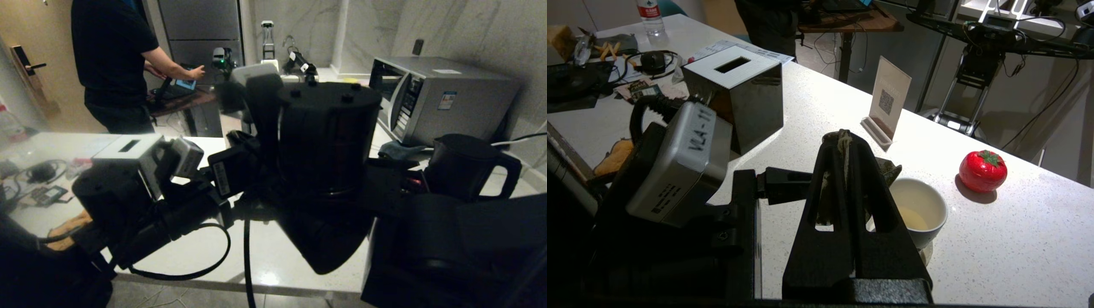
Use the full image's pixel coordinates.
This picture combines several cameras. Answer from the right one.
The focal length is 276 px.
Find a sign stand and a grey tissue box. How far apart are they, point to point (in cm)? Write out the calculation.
Sign stand: at (889, 98), depth ≈ 58.5 cm
Grey tissue box: at (735, 94), depth ≈ 47.8 cm
Gap across the image ≈ 29.5 cm
Depth gap = 58.5 - 47.8 = 10.7 cm
Total distance = sqrt(gap across the image^2 + depth gap^2) = sqrt(29.5^2 + 10.7^2) = 31.4 cm
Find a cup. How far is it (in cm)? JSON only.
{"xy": [934, 203], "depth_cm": 38.8}
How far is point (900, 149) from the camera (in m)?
0.607
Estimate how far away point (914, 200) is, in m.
0.400
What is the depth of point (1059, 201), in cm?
51.3
